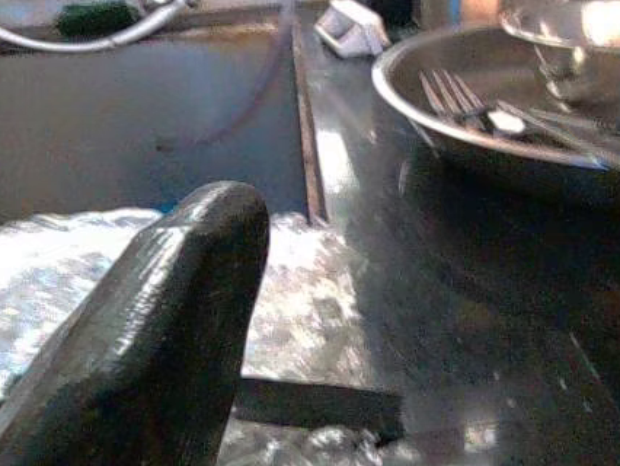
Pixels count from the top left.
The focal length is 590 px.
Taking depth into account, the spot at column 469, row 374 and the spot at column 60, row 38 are 492 millimeters apart.
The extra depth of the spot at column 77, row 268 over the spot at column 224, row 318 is 71 millimeters.
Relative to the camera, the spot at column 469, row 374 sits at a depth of 131 millimeters.
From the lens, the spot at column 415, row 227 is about 186 millimeters away.
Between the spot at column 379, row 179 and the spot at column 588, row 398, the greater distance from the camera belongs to the spot at column 379, row 179.
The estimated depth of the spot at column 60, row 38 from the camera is 509 millimeters.
